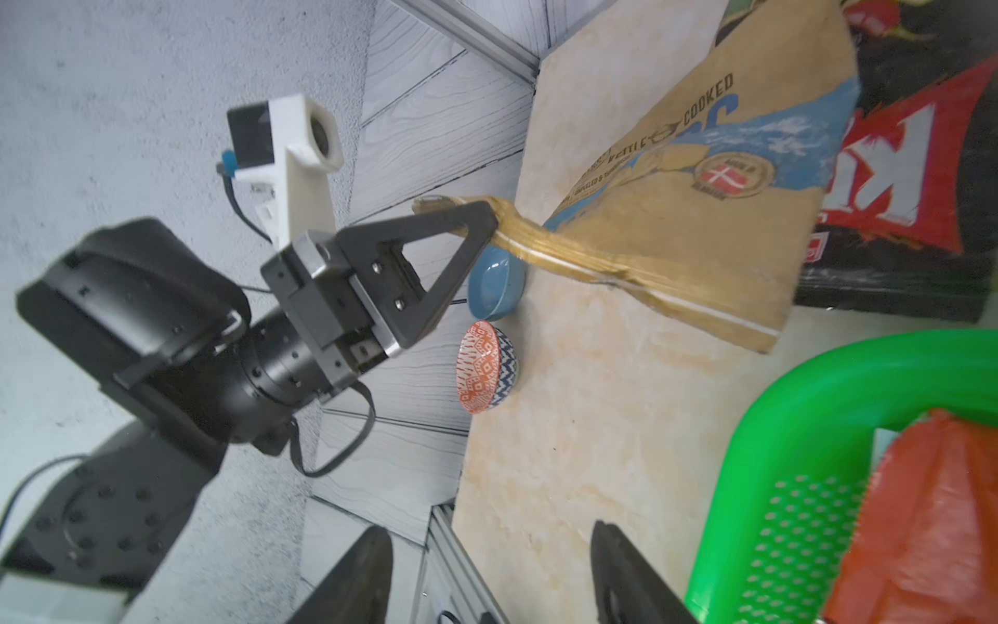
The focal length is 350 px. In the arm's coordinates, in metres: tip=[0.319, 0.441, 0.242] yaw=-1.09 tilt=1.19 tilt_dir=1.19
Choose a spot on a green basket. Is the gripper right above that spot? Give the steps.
Green basket: pixel (811, 410)
Where the gripper would land: (736, 504)
Gap right in the picture ~ 0.035 m
Gap up in the picture ~ 0.036 m
Picture right, in the arm's axes = (cos(yaw), sin(yaw)) = (cos(-1.09), sin(-1.09)) = (0.462, -0.887)
Picture up, in the arm's axes = (-sin(yaw), cos(yaw)) = (0.887, 0.462)
Move = gap right * picture right + gap up * picture up = 0.035 * (0.462, -0.887) + 0.036 * (0.887, 0.462) = (0.048, -0.014) m
New position = tip + move = (0.319, 0.441) + (0.048, -0.014) = (0.367, 0.427) m
Length of the move = sqrt(0.048**2 + (-0.014)**2) = 0.050 m
Lined up (within 0.02 m)? 0.050 >= 0.02, so no
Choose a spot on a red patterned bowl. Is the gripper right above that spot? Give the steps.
Red patterned bowl: pixel (485, 368)
Where the gripper would land: (736, 504)
Gap right in the picture ~ -0.309 m
Gap up in the picture ~ 0.123 m
Picture right, in the arm's axes = (cos(yaw), sin(yaw)) = (cos(-1.09), sin(-1.09)) = (0.462, -0.887)
Picture up, in the arm's axes = (-sin(yaw), cos(yaw)) = (0.887, 0.462)
Move = gap right * picture right + gap up * picture up = -0.309 * (0.462, -0.887) + 0.123 * (0.887, 0.462) = (-0.034, 0.331) m
New position = tip + move = (0.319, 0.441) + (-0.034, 0.331) = (0.285, 0.772) m
Length of the move = sqrt((-0.034)**2 + 0.331**2) = 0.333 m
Lined up (within 0.02 m)? 0.333 >= 0.02, so no
